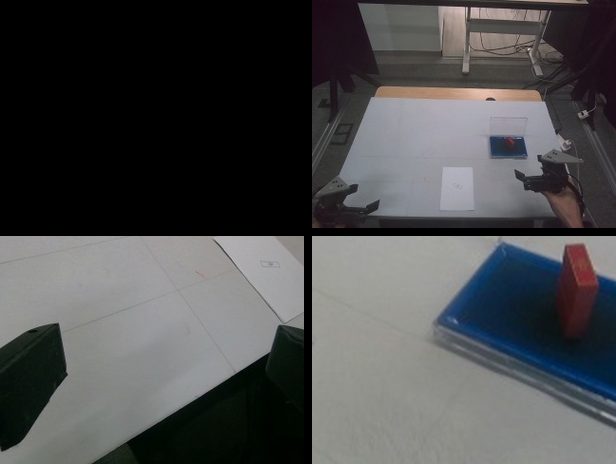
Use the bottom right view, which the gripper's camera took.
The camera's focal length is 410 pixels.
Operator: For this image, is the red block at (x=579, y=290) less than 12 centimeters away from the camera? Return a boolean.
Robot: false
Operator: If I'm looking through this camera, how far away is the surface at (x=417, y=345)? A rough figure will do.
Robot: around 26 centimeters
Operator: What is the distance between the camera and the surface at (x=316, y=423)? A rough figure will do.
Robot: around 23 centimeters
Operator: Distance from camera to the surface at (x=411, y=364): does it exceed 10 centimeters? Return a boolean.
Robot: true
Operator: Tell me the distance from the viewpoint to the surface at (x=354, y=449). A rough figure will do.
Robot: around 22 centimeters
